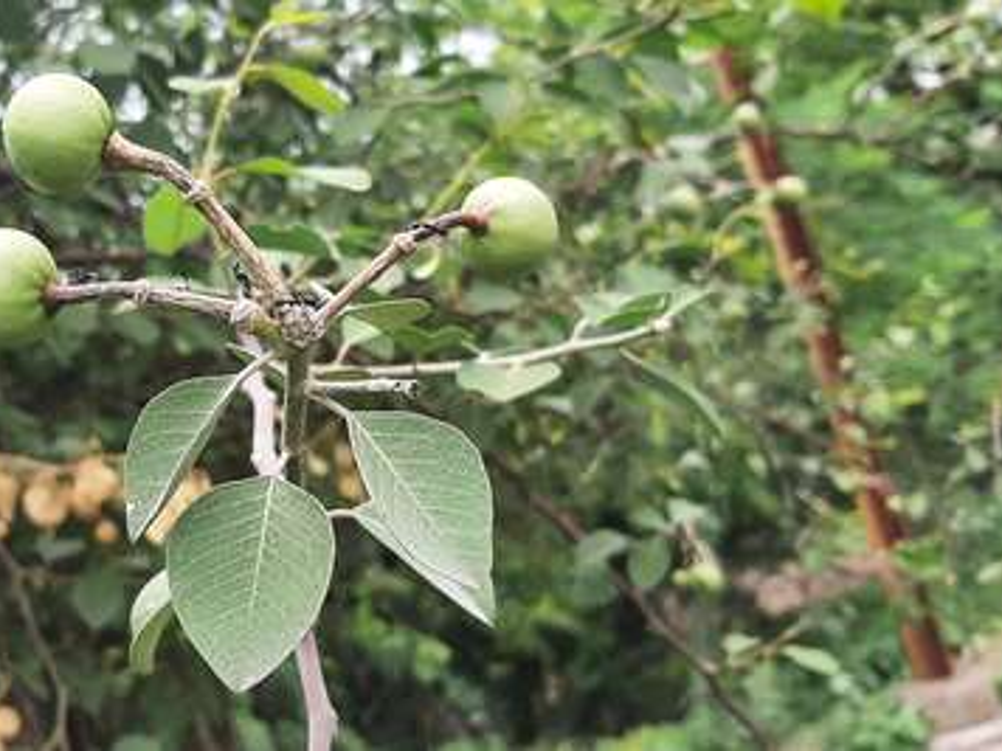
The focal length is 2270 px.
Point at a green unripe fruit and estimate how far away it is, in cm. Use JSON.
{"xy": [57, 133], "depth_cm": 46.7}
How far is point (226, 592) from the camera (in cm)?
44.1
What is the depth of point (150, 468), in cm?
45.1
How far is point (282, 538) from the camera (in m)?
0.446
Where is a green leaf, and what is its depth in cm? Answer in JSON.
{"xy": [249, 575], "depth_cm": 44.2}
